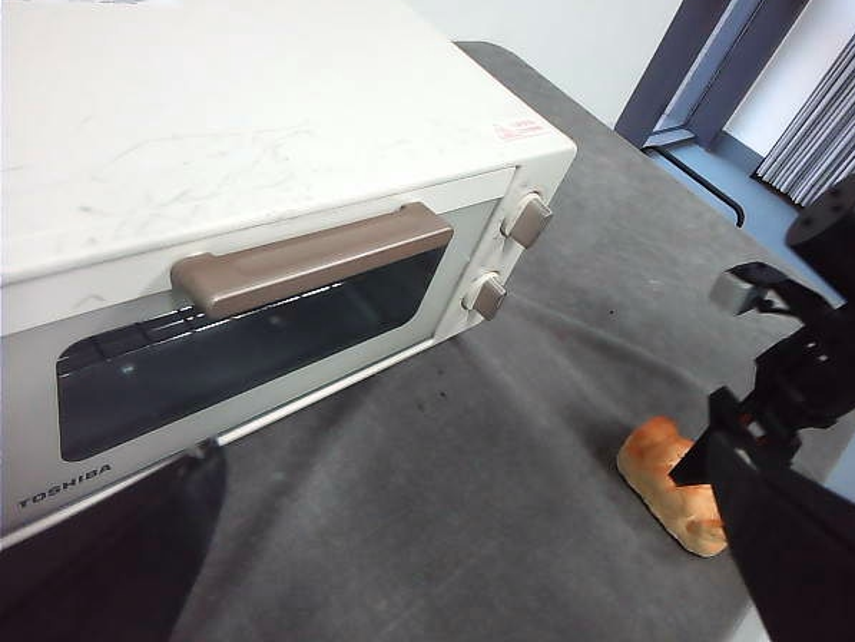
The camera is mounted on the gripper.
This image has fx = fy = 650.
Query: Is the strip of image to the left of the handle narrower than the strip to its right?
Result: Yes.
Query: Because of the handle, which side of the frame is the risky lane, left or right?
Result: Left.
